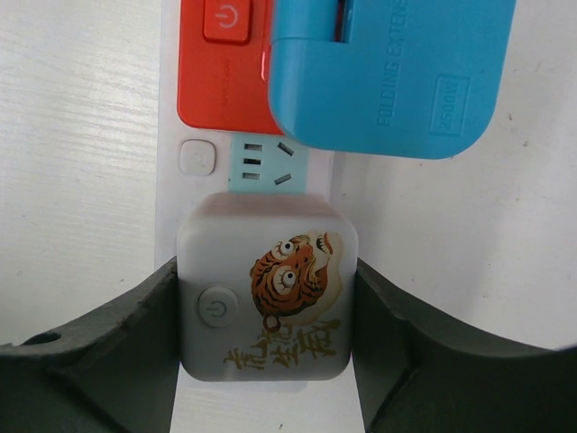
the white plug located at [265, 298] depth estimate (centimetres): 11.8
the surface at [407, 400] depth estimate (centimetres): 8.3
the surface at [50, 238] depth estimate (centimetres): 19.8
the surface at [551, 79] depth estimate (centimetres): 20.0
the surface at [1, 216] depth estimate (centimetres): 19.4
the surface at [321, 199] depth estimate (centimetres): 15.3
